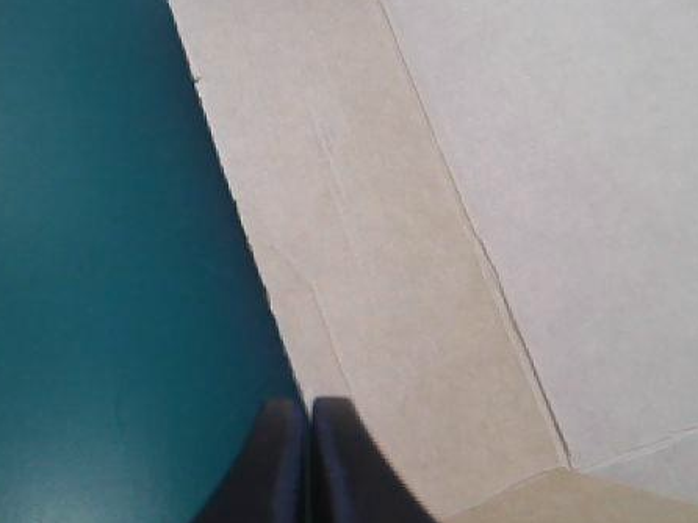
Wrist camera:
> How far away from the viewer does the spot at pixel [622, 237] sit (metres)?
It's roughly 0.312 m from the lens.
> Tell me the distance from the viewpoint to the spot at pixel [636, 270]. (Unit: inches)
Around 12.2 in.
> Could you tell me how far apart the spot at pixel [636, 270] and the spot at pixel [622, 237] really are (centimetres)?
Around 1.4 cm.
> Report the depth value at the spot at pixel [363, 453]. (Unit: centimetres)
9.7 cm or so.
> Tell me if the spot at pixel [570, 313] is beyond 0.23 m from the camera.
yes
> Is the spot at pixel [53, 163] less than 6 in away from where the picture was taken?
no
